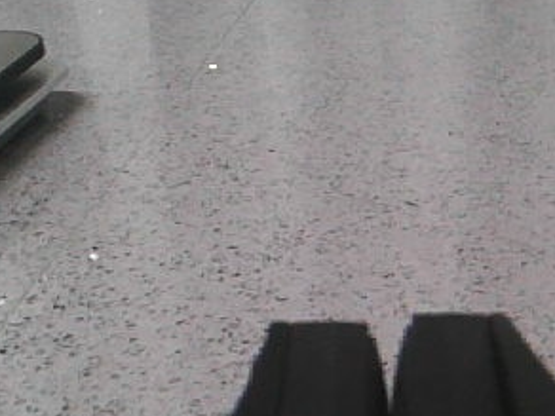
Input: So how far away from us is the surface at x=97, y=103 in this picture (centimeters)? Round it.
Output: Maybe 48 centimeters.
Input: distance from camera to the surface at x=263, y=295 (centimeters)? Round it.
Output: Its depth is about 31 centimeters.
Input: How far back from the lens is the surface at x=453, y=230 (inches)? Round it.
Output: Around 14 inches.
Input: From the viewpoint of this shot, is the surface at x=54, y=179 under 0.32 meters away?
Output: no
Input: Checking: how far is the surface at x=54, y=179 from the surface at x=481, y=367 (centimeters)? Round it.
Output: Roughly 33 centimeters in a straight line.
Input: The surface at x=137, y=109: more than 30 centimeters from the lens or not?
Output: yes
